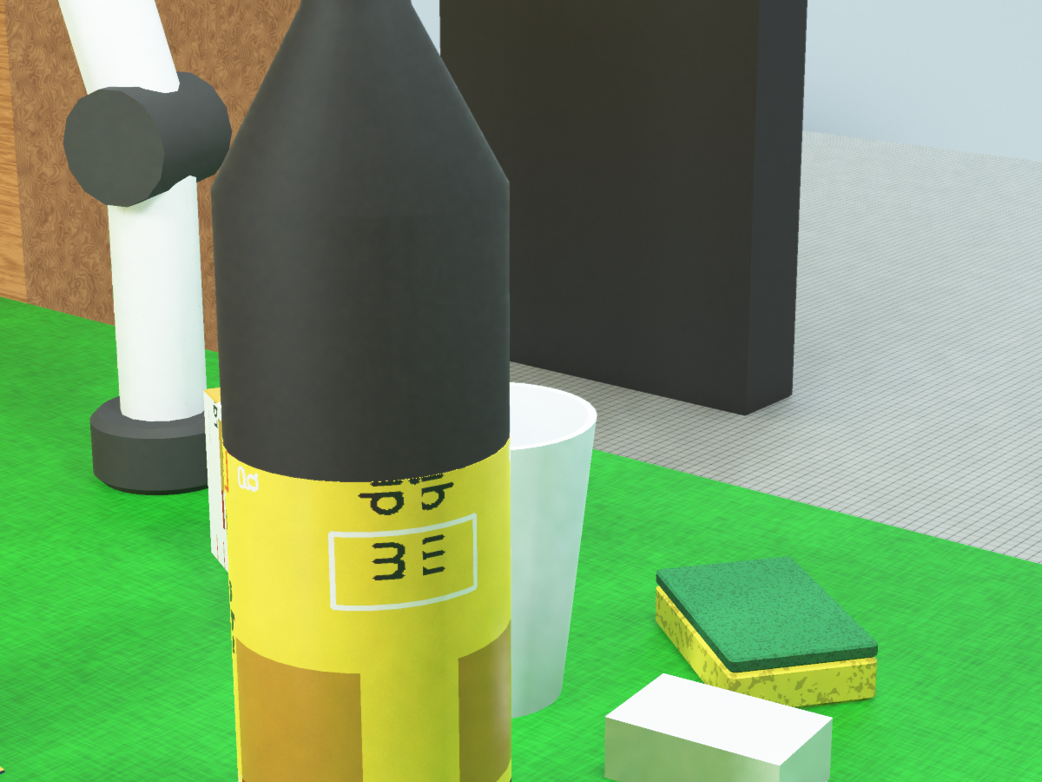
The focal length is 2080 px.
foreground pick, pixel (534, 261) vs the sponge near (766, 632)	The sponge near (766, 632)
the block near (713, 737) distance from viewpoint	72.8 cm
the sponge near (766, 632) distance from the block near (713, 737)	9.3 cm
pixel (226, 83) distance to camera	202.3 cm
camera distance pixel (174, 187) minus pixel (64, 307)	-91.6 cm
